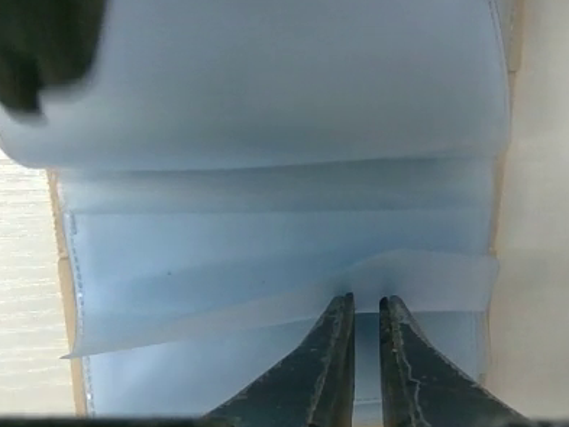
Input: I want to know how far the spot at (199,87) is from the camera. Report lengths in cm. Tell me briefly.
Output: From the lens, the spot at (199,87) is about 14 cm away.
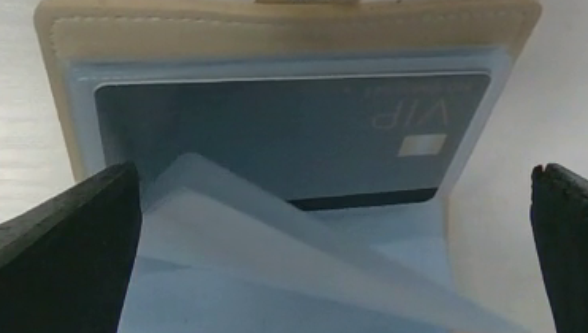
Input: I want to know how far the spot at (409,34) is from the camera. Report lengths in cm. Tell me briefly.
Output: From the lens, the spot at (409,34) is about 14 cm away.
